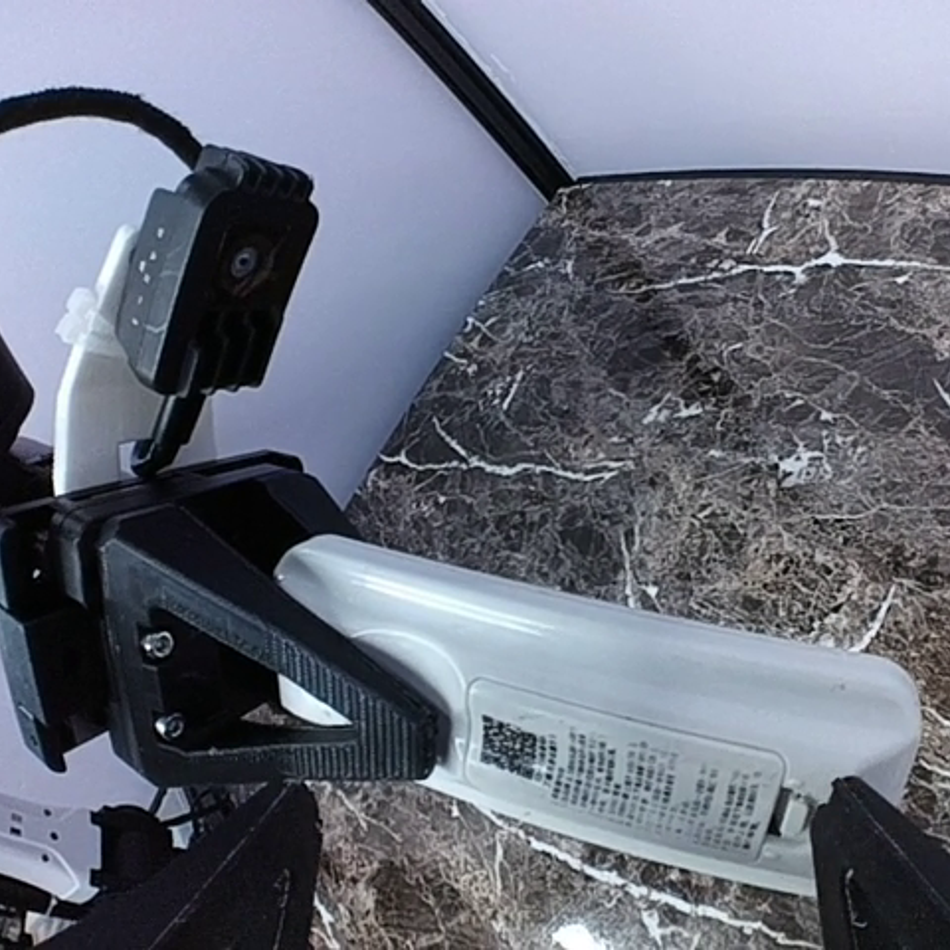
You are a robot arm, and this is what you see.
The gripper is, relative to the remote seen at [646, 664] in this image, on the left.
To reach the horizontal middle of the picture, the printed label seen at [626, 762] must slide left.
